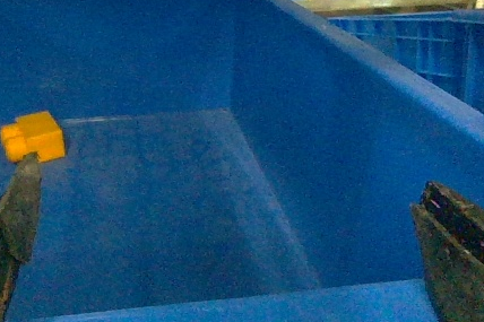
The yellow block @ (x=34, y=132) lies ahead of the gripper tips, along the gripper axis, by 332 mm.
To be in line with the yellow block @ (x=34, y=132), the fingertips should slide 166 mm left.
